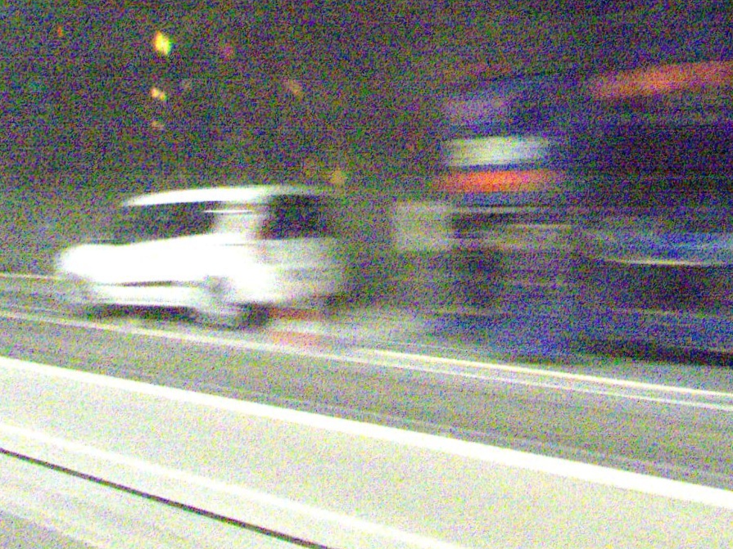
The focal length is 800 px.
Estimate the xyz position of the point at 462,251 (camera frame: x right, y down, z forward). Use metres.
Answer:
(1.11, -0.25, 9.24)

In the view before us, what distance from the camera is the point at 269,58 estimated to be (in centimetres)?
1427

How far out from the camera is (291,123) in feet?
48.8

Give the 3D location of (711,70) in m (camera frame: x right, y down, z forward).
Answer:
(3.24, -1.84, 7.07)

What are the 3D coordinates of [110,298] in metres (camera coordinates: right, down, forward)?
(-3.57, 0.29, 12.61)

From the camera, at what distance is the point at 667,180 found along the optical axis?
337 inches

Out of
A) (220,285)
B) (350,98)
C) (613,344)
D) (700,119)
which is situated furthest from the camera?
(350,98)

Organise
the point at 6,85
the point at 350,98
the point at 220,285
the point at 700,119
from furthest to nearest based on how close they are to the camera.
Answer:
the point at 6,85 > the point at 350,98 > the point at 220,285 > the point at 700,119

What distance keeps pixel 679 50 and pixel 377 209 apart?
690 cm

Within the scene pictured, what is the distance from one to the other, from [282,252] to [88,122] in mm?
9667

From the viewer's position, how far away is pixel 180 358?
9.13 metres

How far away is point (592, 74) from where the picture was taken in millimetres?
8447

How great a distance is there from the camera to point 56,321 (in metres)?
12.3

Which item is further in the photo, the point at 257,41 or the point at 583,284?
the point at 257,41

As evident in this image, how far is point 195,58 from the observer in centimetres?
1549

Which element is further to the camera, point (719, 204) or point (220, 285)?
point (220, 285)

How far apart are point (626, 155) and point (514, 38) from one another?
8.93ft

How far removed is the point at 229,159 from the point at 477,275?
27.8ft

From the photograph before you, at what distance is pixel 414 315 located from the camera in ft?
38.3

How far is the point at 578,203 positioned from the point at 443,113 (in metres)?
4.58

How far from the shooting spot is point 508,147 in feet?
28.2

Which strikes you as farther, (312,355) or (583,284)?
(312,355)

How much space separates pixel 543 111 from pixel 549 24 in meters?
2.50
